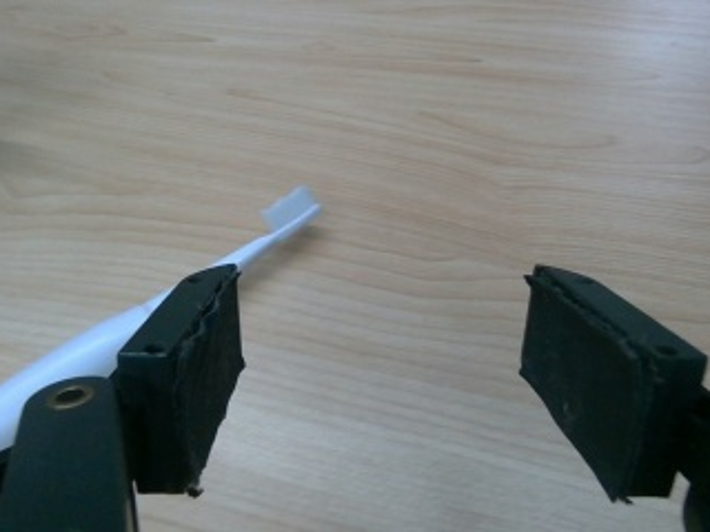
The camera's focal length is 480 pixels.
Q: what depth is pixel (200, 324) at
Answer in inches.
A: Its depth is about 3.0 in.
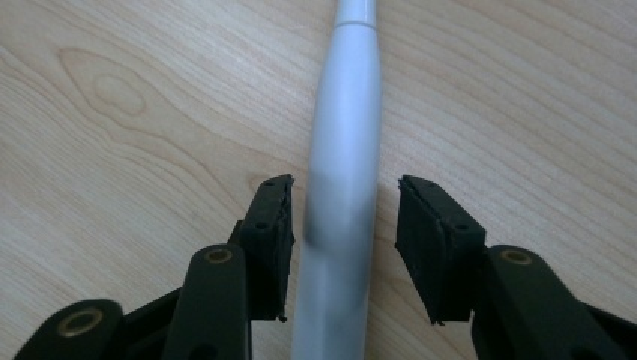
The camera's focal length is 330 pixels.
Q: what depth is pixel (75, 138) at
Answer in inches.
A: Its depth is about 5.3 in.
